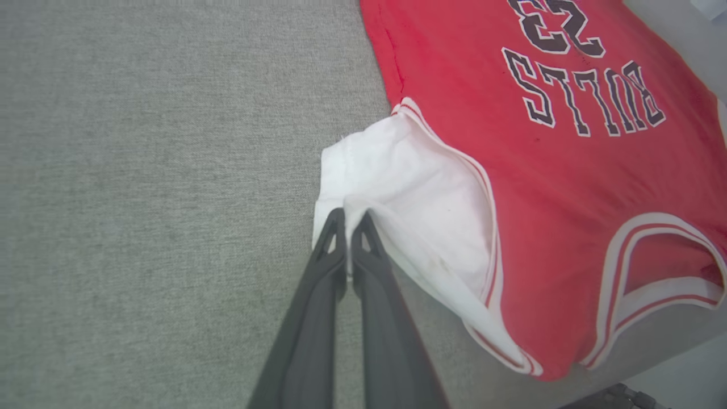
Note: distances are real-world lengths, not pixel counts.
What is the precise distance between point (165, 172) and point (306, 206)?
0.073 m

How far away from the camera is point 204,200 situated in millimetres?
139

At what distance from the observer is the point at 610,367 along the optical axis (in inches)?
6.56

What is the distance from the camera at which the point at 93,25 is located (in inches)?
6.23

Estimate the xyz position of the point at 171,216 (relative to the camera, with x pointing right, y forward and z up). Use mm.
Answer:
(-93, 134, -10)

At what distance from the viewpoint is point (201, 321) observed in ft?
0.414

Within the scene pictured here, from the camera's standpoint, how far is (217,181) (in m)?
0.143

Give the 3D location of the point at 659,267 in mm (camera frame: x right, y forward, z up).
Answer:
(213, 188, -51)

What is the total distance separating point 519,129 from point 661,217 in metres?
0.131

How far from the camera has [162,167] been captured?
0.139 metres

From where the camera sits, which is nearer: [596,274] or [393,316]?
[393,316]

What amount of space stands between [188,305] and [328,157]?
99 millimetres

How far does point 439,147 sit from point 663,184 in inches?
8.06

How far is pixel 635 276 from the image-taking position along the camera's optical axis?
181 millimetres

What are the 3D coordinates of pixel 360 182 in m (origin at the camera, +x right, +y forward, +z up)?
(-0.001, 0.144, 0.007)

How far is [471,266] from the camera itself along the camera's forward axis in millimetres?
148

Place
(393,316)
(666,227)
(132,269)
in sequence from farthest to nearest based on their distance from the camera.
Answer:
1. (666,227)
2. (132,269)
3. (393,316)

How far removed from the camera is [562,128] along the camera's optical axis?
20.1cm

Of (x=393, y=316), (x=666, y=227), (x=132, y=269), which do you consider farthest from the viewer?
(x=666, y=227)

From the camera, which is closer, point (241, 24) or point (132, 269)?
point (132, 269)

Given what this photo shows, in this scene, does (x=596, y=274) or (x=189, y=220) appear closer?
(x=189, y=220)

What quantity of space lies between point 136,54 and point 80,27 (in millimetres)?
43

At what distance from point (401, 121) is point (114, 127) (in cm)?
15.1
